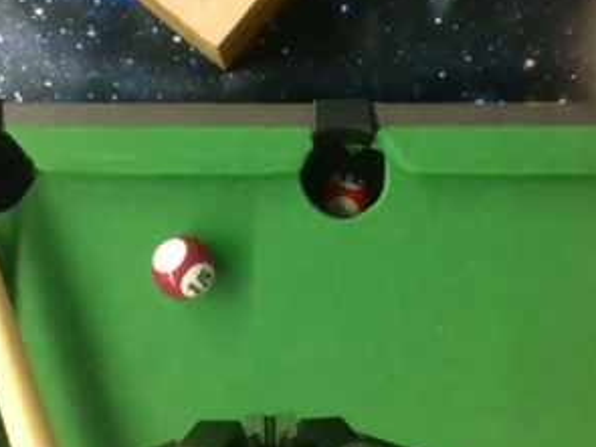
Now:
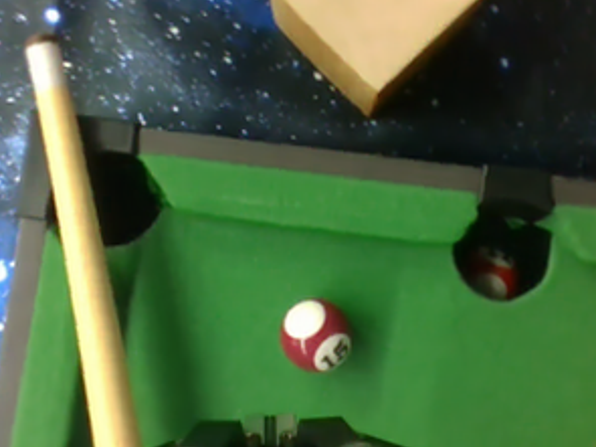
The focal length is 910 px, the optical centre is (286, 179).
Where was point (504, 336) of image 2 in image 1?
[352, 249]
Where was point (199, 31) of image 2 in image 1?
[61, 9]
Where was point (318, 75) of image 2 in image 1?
[177, 38]
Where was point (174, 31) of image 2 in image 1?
[39, 12]
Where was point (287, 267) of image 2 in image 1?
[155, 212]
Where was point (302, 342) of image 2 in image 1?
[169, 275]
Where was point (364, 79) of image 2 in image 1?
[205, 38]
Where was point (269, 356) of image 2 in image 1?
[148, 292]
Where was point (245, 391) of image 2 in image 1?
[130, 326]
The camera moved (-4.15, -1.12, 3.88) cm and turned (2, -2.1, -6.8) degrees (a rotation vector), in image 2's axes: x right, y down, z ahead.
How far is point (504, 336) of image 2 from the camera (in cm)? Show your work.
In image 1: (352, 249)
Lens distortion: small
Corrected for the turn = (352, 249) rotated by (-2, 2.1, 6.8) degrees = (375, 291)
Parallax in x = 375 - 504 = -129 px
Pixels from centre = 375 - 286 = 89 px
Depth = (focal length × move right - pixels from centre × move ahead) / parallax = (910 × (-4.15) - 89 × 3.88) / (-129) = (-3776.5 - 345.32) / (-129) = -4121.82 / (-129) = 32.0 cm
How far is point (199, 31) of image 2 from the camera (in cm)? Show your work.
In image 1: (61, 9)
Lens distortion: small
Corrected for the turn = (61, 9) rotated by (-2, 2.1, 6.8) degrees = (117, 20)
Parallax in x = 117 - 199 = -82 px
Pixels from centre = 117 - 286 = -169 px
Depth = (focal length × move right - pixels from centre × move ahead) / parallax = (910 × (-4.15) - (-169) × 3.88) / (-82) = (-3776.5 - (-655.72)) / (-82) = -3120.78 / (-82) = 38.1 cm
